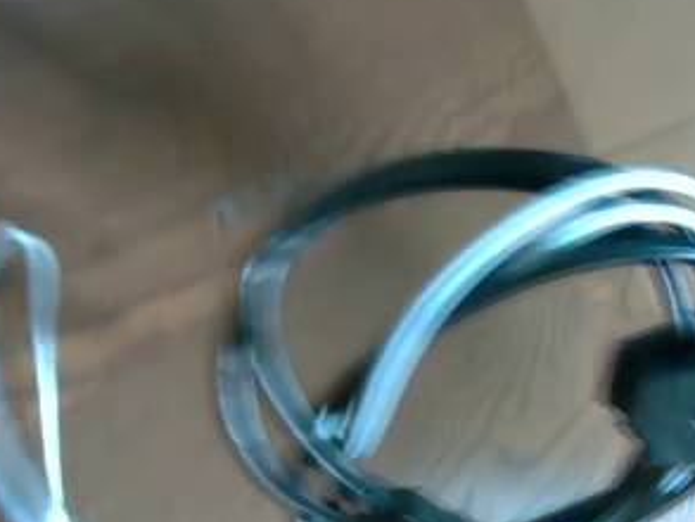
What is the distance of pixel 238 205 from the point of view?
41.6 cm

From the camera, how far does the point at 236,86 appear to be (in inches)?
17.43

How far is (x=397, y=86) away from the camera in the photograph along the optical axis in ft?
1.87

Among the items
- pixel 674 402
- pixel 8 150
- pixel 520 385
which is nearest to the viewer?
pixel 674 402

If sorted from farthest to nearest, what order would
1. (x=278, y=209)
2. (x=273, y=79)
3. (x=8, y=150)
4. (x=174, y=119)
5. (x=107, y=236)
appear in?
(x=273, y=79)
(x=278, y=209)
(x=174, y=119)
(x=107, y=236)
(x=8, y=150)

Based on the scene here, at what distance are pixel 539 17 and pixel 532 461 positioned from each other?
0.49 metres

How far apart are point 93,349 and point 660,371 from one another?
24.7cm

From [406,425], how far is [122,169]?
0.22 meters

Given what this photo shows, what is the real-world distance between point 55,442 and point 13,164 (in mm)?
113

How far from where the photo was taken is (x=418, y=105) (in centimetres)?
58.7

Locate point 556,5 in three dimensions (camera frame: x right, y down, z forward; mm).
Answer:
(219, -266, 805)

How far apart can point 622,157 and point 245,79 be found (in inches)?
20.22

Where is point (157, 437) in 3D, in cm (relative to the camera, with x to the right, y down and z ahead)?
(-8.0, 7.6, 33.5)

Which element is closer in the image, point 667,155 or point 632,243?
point 632,243

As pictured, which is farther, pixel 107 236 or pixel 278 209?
pixel 278 209

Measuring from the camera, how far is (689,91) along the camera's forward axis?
0.76m

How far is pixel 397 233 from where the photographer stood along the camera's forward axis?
1.690ft

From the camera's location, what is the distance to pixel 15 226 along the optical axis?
1.051ft

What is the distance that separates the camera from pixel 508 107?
710 mm

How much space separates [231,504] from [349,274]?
0.534 ft

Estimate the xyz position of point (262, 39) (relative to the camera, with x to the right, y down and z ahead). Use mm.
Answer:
(-49, -130, 472)

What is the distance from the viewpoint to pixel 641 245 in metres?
0.16

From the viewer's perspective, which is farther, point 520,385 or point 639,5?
point 639,5
